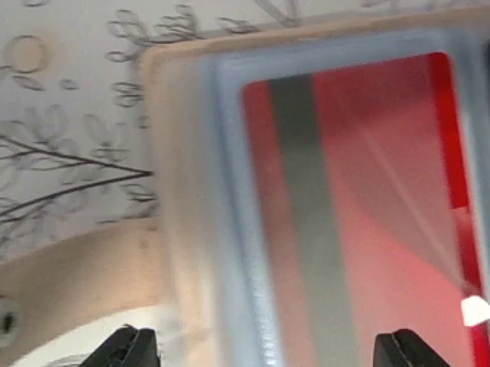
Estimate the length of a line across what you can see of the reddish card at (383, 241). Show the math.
Physical size ≈ 5.2 cm
Endpoints: (269, 260), (471, 228)
Size in pixels = √((471 - 269)² + (260 - 228)²) = 205 px
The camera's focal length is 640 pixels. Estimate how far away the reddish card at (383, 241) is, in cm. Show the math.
Distance from the camera = focal length · physical size / size in pixels = 640 · 5.2 / 205 = 16.2 cm
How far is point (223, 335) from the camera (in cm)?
15.5
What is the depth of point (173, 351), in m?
0.156
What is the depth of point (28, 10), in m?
0.147
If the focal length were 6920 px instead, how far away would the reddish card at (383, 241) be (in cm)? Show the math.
Distance from the camera = focal length · physical size / size in pixels = 6920 · 5.2 / 205 = 175.5 cm
